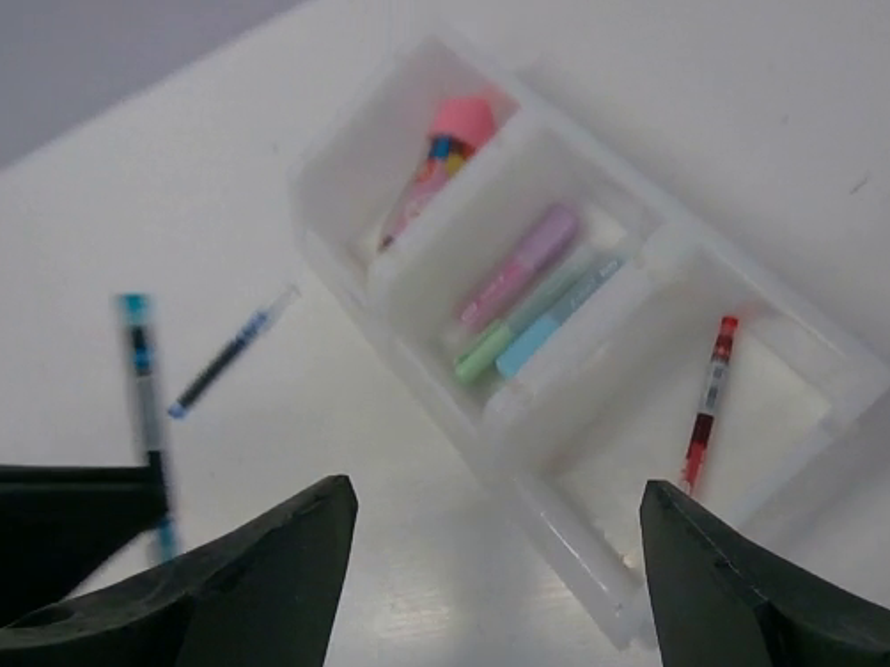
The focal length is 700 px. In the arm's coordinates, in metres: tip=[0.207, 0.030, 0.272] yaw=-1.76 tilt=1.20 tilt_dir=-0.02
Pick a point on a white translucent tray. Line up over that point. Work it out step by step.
White translucent tray: at (566, 439)
Where the gripper would land: (703, 572)
Error right in the image ≈ -0.069 m
Error up in the image ≈ 0.075 m
Image right, in the arm's axes = (cos(yaw), sin(yaw)) = (cos(-1.76), sin(-1.76)) = (-0.188, -0.982)
Image up, in the arm's axes = (-sin(yaw), cos(yaw)) = (0.982, -0.188)
Move = error right × image right + error up × image up = -0.069 × (-0.188, -0.982) + 0.075 × (0.982, -0.188) = (0.087, 0.054) m
New position = tip + move = (0.207, 0.030) + (0.087, 0.054) = (0.294, 0.084) m
Length of the move = √(0.087² + 0.054²) = 0.102 m
Lined up before moving (within 0.02 m)? 0.102 ≥ 0.02, so no
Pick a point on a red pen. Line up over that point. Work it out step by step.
Red pen: at (720, 362)
Where the gripper would land: (703, 572)
Error right in the image ≈ 0.020 m
Error up in the image ≈ 0.113 m
Image right, in the arm's axes = (cos(yaw), sin(yaw)) = (cos(-1.76), sin(-1.76)) = (-0.188, -0.982)
Image up, in the arm's axes = (-sin(yaw), cos(yaw)) = (0.982, -0.188)
Move = error right × image right + error up × image up = 0.020 × (-0.188, -0.982) + 0.113 × (0.982, -0.188) = (0.107, -0.041) m
New position = tip + move = (0.207, 0.030) + (0.107, -0.041) = (0.314, -0.011) m
Length of the move = √(0.107² + (-0.041)²) = 0.115 m
Lined up before moving (within 0.02 m)? 0.115 ≥ 0.02, so no
